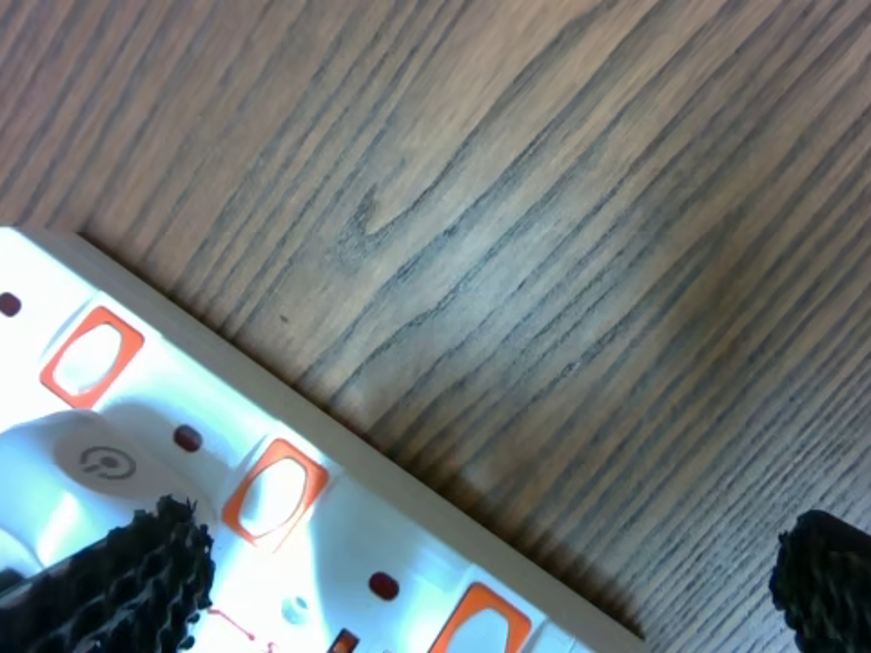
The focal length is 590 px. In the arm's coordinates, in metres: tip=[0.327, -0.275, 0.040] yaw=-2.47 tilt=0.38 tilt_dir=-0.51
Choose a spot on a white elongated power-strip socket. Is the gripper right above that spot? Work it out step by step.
White elongated power-strip socket: pixel (365, 568)
Going straight down, the gripper lands at: (538, 453)
Offset right in the picture ≈ -0.034 m
Offset up in the picture ≈ -0.020 m
Picture right, in the arm's axes = (cos(yaw), sin(yaw)) = (cos(-2.47), sin(-2.47)) = (-0.783, -0.622)
Picture up, in the arm's axes = (-sin(yaw), cos(yaw)) = (0.622, -0.783)
Move = offset right × picture right + offset up × picture up = -0.034 × (-0.783, -0.622) + (-0.020) × (0.622, -0.783) = (0.014, 0.037) m
Target = tip + move = (0.327, -0.275) + (0.014, 0.037) = (0.341, -0.238) m
Distance to move = √(0.014² + 0.037²) = 0.040 m
Lined up (within 0.02 m)? 0.040 ≥ 0.02, so no
